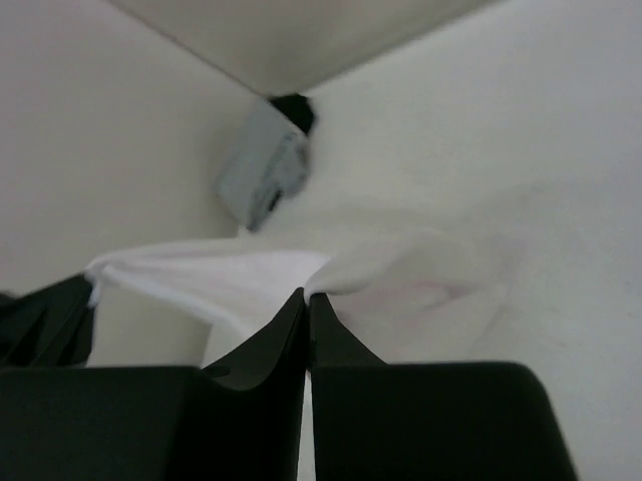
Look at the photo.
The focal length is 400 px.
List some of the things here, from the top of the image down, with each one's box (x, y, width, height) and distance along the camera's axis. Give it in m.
black object: [269, 93, 47, 42]; 0.770 m
gray box: [214, 99, 95, 131]; 0.745 m

